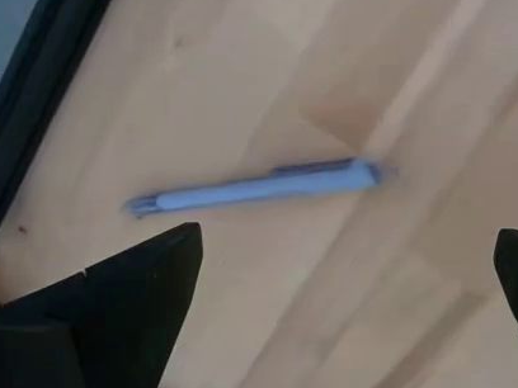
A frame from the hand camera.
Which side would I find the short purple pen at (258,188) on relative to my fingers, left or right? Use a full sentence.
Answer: The side of the gripper that the short purple pen at (258,188) is on is the left.
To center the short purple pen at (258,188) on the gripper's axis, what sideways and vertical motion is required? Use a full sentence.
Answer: In the gripper's frame, pointing the fingers straight at the short purple pen at (258,188) calls for a shift of 4 cm left and 2 cm down.
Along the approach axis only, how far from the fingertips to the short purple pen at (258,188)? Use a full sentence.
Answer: Along where the gripper points, the separation between its tips and the short purple pen at (258,188) is 9 cm.
